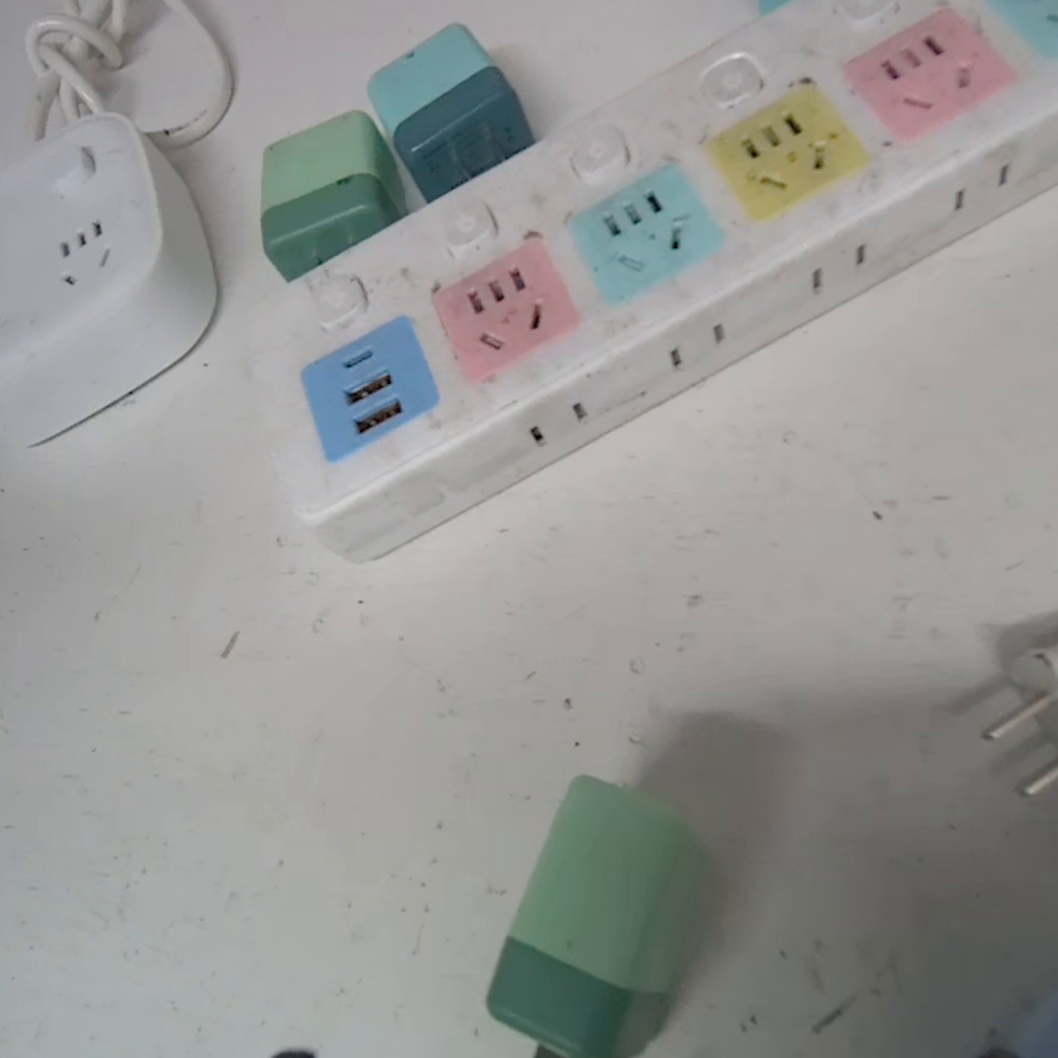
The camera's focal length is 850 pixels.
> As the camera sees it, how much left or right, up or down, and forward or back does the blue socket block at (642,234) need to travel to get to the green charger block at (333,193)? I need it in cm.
9.7cm to the left, 2.8cm up, 3.9cm forward
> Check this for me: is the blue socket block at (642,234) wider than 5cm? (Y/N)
N
